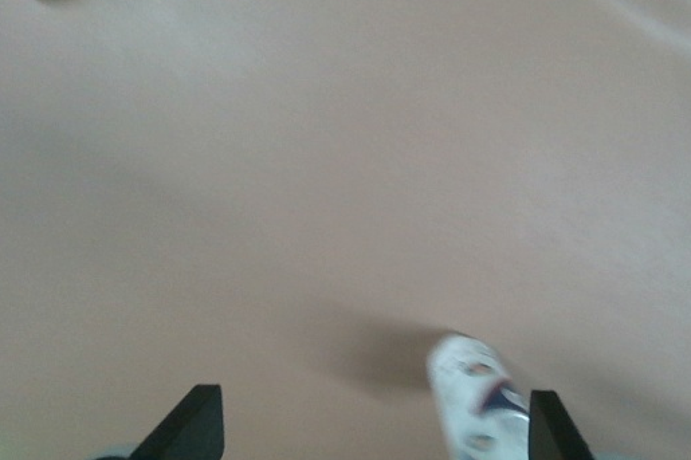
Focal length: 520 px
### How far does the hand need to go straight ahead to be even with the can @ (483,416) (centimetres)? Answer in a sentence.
The remaining forward travel before the fingers are even with the can @ (483,416) is 24.5 centimetres.

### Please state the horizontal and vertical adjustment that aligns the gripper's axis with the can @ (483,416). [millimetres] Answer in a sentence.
Aligning the claw with the can @ (483,416) in gripper coordinates takes 70 millimetres right and 117 millimetres down.

